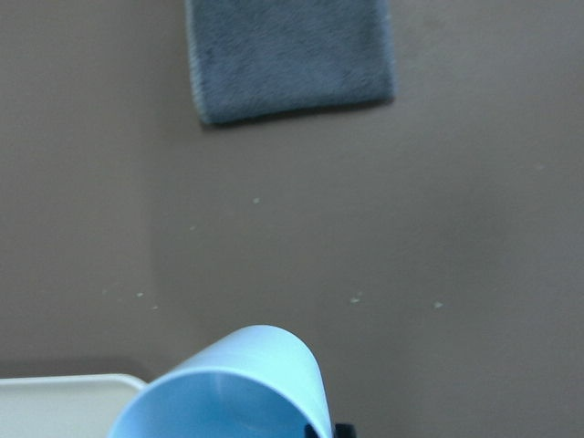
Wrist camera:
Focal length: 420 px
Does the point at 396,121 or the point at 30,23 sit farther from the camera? point at 30,23
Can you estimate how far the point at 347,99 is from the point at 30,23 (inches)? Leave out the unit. 9.4
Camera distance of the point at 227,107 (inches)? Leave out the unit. 10.2
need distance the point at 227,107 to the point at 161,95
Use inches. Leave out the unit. 2.1
